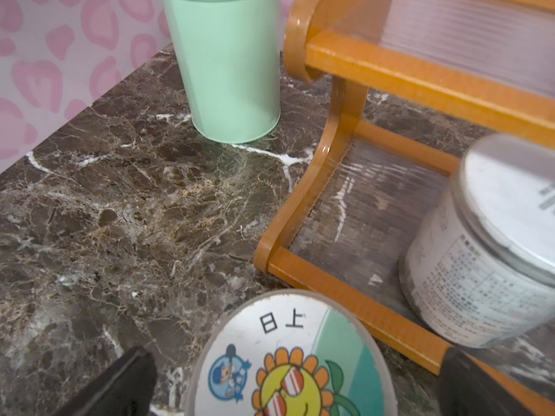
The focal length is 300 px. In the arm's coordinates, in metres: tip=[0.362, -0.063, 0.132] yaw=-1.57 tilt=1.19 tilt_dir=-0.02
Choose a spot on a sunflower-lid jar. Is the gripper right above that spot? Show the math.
Sunflower-lid jar: pixel (287, 393)
Where the gripper would land: (289, 382)
Error right in the image ≈ -0.001 m
Error up in the image ≈ -0.004 m
Image right, in the arm's axes = (cos(yaw), sin(yaw)) = (cos(-1.57), sin(-1.57)) = (0.001, -1.000)
Image up, in the arm's axes = (-sin(yaw), cos(yaw)) = (1.000, 0.001)
Move = error right × image right + error up × image up = -0.001 × (0.001, -1.000) + (-0.004) × (1.000, 0.001) = (-0.004, 0.001) m
Goal = tip + move = (0.362, -0.063) + (-0.004, 0.001) = (0.358, -0.062) m
Length of the move = √((-0.004)² + 0.001²) = 0.004 m
Lined up (within 0.02 m)? 0.004 < 0.02, so yes
